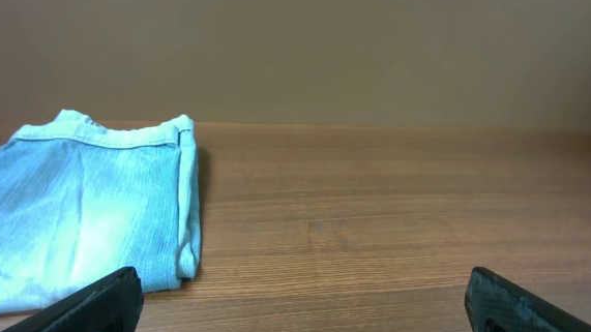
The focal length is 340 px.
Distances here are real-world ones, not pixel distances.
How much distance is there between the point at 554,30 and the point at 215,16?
23.36 inches

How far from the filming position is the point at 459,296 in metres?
0.305

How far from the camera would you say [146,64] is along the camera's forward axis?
0.519m

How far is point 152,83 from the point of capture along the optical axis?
535 mm

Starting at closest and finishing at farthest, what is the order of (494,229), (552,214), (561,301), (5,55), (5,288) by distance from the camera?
(5,288)
(561,301)
(494,229)
(552,214)
(5,55)

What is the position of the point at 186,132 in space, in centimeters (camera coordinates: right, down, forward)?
(-14.3, -4.4, 44.9)

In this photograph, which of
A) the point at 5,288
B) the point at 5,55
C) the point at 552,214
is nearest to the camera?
the point at 5,288

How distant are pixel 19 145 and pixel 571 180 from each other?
0.756m

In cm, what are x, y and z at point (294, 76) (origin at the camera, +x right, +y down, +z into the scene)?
(-0.1, -15.1, 56.5)

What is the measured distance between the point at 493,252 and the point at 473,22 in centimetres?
40.4

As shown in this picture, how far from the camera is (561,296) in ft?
1.018

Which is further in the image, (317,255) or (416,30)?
(416,30)

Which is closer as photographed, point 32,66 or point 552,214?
point 552,214

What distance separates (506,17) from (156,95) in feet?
1.981

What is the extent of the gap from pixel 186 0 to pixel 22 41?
0.769ft

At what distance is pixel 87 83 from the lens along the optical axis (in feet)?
1.705

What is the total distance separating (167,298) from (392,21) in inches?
19.82

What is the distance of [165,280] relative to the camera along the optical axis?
28.2cm

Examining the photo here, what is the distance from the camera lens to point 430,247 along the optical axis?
1.176 ft

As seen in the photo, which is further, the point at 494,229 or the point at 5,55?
the point at 5,55

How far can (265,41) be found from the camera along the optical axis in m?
0.527

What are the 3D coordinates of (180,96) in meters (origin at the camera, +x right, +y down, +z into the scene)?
(-0.187, -0.113, 0.555)

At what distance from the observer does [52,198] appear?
13.92 inches
